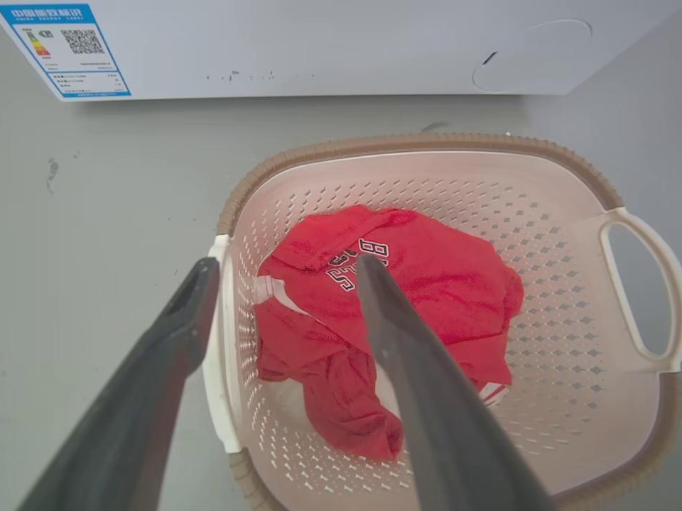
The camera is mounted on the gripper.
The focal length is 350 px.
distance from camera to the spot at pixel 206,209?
about 38.3 centimeters
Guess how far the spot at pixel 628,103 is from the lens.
about 56.6 centimeters
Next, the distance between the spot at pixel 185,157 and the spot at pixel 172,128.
about 4.3 centimeters
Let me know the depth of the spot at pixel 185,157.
about 39.3 centimeters
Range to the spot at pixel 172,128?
about 39.8 centimeters
